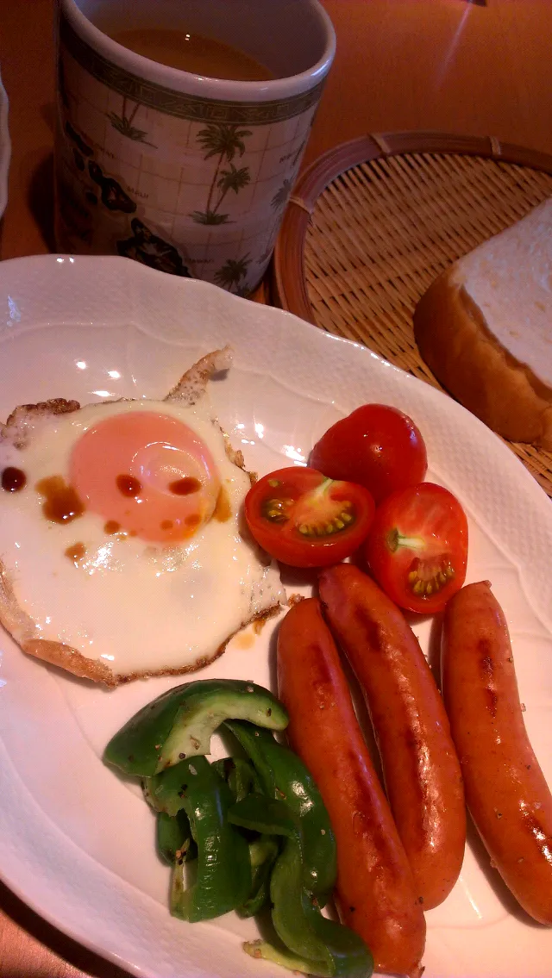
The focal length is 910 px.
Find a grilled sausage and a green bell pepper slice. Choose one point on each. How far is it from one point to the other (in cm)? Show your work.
Grilled sausage: pixel (401, 728), depth: about 23.9 cm
Green bell pepper slice: pixel (188, 724), depth: about 22.4 cm
Gap across the image: about 5.5 cm
Depth gap = 23.9 - 22.4 = 1.5 cm
Distance = sqrt(gap across the image^2 + depth gap^2) = sqrt(5.5^2 + 1.5^2) = 5.7 cm
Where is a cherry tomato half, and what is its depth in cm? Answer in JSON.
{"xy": [307, 516], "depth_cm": 26.6}
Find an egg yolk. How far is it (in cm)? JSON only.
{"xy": [146, 476], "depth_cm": 26.4}
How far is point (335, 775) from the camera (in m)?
0.23
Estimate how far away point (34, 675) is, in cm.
23.4
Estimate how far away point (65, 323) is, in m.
0.28
